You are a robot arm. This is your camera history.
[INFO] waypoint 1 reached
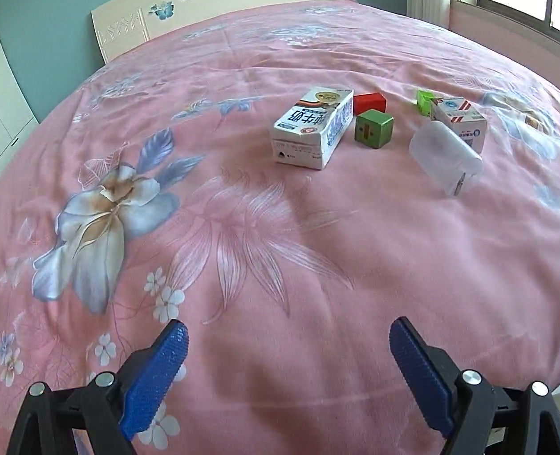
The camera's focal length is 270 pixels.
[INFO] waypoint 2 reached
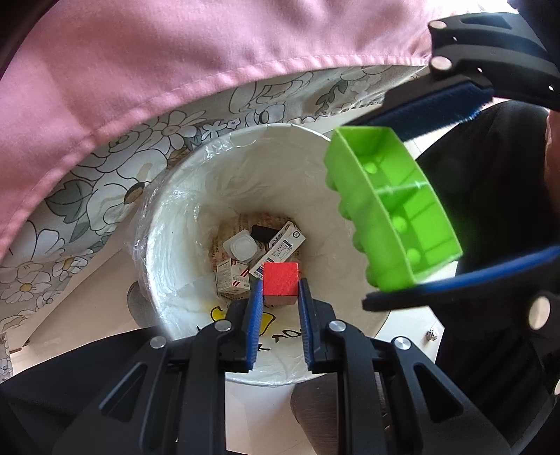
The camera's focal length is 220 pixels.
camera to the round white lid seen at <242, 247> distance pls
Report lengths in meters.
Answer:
0.397
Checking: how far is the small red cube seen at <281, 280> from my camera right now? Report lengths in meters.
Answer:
0.119
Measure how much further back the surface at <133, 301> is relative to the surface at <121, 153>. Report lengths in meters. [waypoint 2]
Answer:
0.257
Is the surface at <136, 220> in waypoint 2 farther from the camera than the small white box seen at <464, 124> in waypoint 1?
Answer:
no
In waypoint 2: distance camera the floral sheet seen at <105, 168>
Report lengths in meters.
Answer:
0.103
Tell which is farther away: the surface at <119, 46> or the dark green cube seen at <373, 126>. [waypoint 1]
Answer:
surface at <119, 46>
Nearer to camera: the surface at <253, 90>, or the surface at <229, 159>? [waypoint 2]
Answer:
surface at <253, 90>
